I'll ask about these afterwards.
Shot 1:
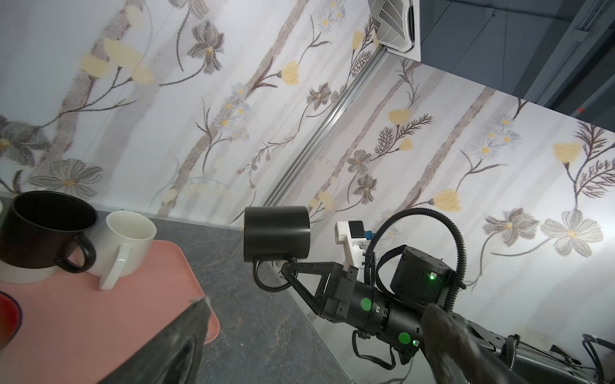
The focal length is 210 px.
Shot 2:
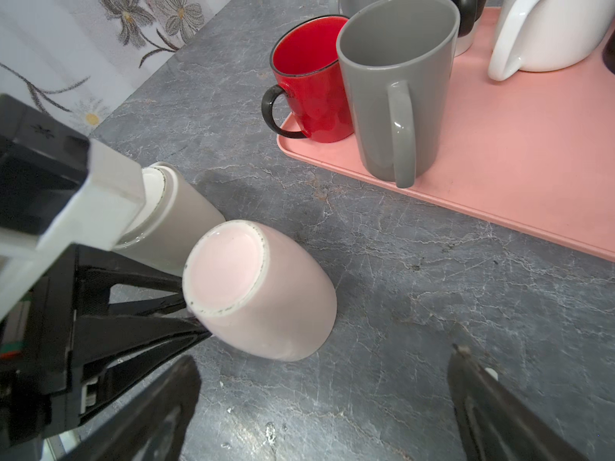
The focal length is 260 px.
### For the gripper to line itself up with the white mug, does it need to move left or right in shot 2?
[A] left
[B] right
[B]

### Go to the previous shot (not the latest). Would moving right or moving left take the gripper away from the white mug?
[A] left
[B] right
[B]

